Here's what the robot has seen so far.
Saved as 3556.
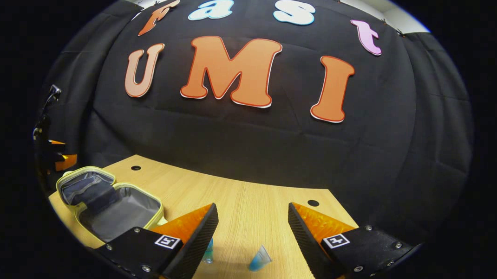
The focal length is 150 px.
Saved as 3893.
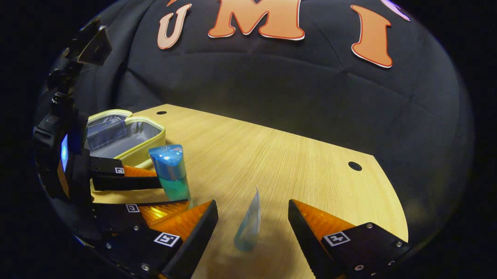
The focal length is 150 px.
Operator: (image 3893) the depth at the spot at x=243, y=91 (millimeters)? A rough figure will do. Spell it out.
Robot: Five hundred forty-four millimetres.
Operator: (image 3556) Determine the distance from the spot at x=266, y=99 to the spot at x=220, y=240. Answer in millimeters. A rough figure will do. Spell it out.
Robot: Five hundred forty-three millimetres.
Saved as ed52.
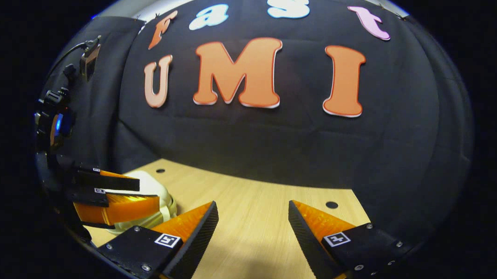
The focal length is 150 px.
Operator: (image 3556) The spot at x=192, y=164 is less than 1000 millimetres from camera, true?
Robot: Yes.
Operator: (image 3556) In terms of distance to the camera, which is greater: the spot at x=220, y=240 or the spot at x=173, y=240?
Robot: The spot at x=220, y=240.
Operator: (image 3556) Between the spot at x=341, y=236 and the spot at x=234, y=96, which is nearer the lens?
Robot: The spot at x=341, y=236.
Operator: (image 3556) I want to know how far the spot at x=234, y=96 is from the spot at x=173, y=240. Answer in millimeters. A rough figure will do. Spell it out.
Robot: Five hundred thirty-one millimetres.
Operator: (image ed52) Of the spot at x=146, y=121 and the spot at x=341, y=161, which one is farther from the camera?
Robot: The spot at x=146, y=121.
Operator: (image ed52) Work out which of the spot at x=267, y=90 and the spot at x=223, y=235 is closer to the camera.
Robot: The spot at x=223, y=235.
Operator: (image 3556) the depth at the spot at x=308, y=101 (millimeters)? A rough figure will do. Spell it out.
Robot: Five hundred twenty millimetres.
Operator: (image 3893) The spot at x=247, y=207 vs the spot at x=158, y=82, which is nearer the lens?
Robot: The spot at x=247, y=207.
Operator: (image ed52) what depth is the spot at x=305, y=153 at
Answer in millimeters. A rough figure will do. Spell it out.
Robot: Five hundred fifty-four millimetres.
